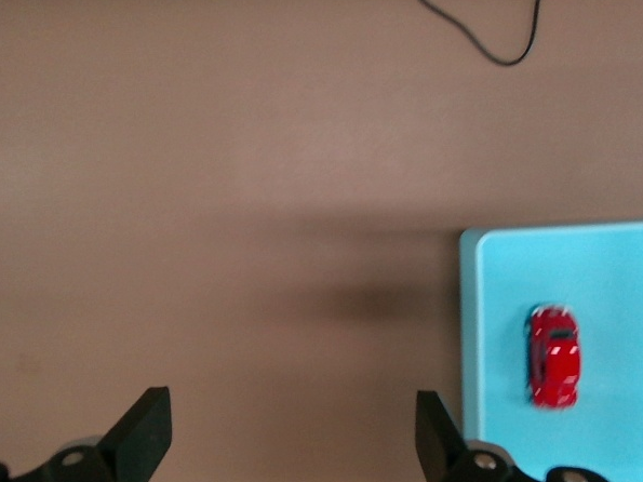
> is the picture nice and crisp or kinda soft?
it's a bit soft and grainy, with fairly dim, uneven light on the surface.
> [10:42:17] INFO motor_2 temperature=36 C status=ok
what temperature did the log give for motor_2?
36 c
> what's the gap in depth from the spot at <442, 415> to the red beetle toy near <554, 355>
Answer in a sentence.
It's 11.1 in deeper.
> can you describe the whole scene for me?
it's a view down onto a plain tan-brown surface with a light blue tray at the right edge holding a red toy car. two dark gripper fingers reach in from the bottom, and a thin black cable loops in at the top. there's a blurry shadow on the surface just left of the tray.
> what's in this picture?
a small red toy car sits in a light blue tray on a brownish surface, with two black gripper fingers poking in at the bottom.
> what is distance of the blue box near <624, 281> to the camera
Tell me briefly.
Close to 16.8 in.
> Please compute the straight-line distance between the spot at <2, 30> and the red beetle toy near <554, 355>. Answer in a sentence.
It comes to 26.3 in.
